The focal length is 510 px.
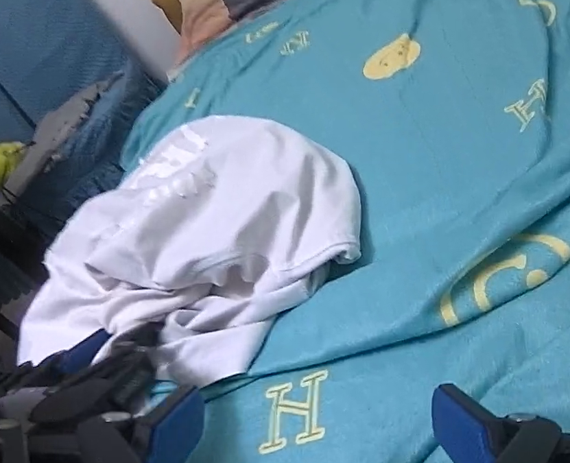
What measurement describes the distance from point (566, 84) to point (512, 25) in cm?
12.2

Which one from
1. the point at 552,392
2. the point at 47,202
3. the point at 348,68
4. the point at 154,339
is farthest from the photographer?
the point at 47,202

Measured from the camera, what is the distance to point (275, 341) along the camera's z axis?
316mm

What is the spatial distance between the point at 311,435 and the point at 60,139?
99.3 centimetres

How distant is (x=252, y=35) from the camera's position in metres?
0.809

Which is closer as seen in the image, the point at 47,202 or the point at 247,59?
the point at 247,59

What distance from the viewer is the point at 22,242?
91.4 cm

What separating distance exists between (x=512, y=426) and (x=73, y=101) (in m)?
1.356

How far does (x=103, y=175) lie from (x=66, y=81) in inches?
16.39

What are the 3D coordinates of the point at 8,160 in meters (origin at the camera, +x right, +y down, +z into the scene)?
(-0.720, -0.197, 1.186)

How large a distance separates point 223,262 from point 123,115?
0.877m

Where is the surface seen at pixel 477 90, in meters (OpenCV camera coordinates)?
(0.155, -0.118, 0.389)

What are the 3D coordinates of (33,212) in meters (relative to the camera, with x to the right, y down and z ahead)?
(-0.594, -0.055, 1.103)

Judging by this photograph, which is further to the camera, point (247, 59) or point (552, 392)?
point (247, 59)

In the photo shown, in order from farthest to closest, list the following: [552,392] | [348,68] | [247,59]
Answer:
[247,59], [348,68], [552,392]

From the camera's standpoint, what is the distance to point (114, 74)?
4.099 ft

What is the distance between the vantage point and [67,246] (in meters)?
0.429

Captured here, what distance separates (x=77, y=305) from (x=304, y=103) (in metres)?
0.308

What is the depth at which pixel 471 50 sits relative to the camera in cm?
43.7

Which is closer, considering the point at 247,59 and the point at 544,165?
the point at 544,165

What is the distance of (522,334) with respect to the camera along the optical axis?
0.746 ft

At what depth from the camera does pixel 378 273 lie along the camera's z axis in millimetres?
305

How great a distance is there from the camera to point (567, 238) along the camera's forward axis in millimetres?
241
